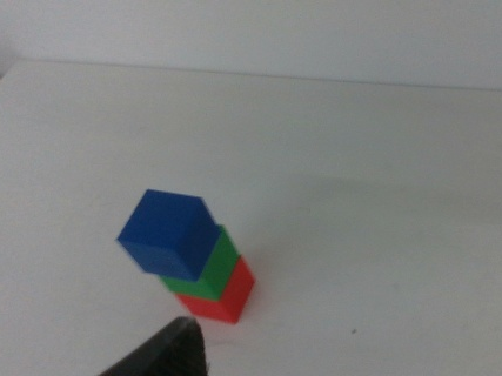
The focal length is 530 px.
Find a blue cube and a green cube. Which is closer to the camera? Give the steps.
Blue cube: at (168, 235), depth ≈ 40.4 cm
Green cube: at (205, 288), depth ≈ 45.3 cm
Depths: 40.4 < 45.3
Closer to the camera: blue cube
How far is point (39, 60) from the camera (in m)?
0.828
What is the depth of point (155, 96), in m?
0.739
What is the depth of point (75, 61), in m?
0.831
